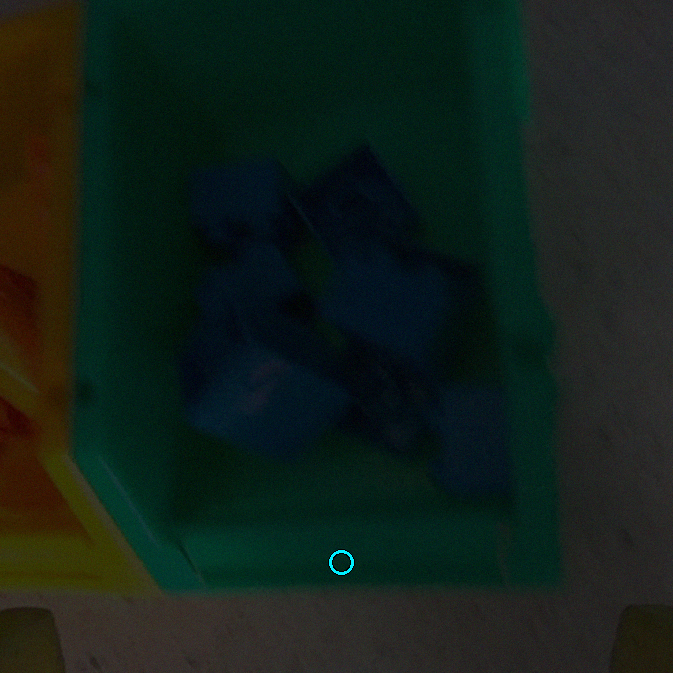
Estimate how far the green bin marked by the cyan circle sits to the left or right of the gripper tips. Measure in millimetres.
Right 3 mm.
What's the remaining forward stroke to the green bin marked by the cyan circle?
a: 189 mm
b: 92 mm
b: 92 mm
